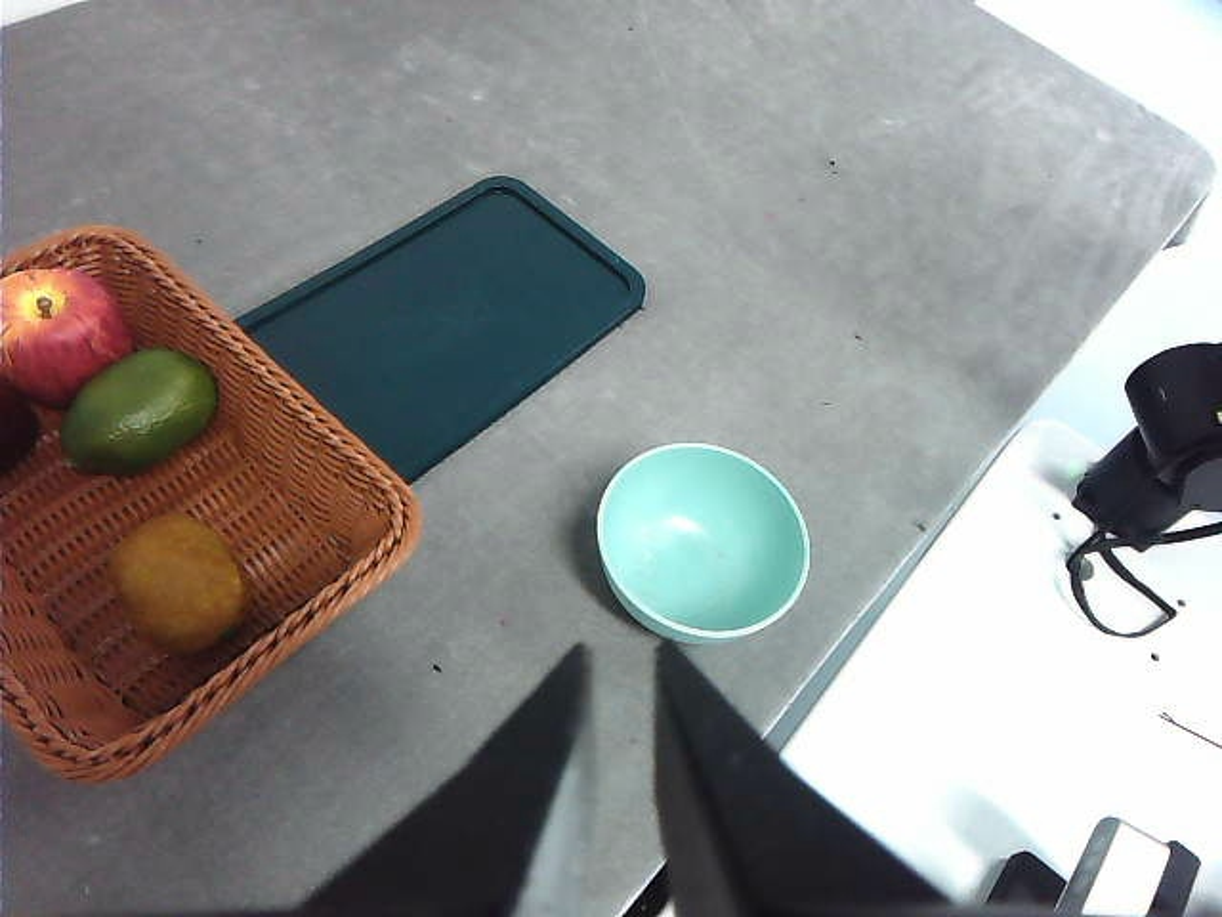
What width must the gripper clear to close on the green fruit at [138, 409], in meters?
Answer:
0.054 m.
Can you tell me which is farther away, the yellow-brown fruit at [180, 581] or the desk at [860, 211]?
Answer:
The desk.
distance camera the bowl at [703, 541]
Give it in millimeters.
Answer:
534 mm.
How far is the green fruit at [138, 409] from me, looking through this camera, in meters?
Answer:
0.457 m.
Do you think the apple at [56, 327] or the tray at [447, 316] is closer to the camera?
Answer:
The apple.
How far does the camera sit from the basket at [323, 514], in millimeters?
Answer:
484 mm.
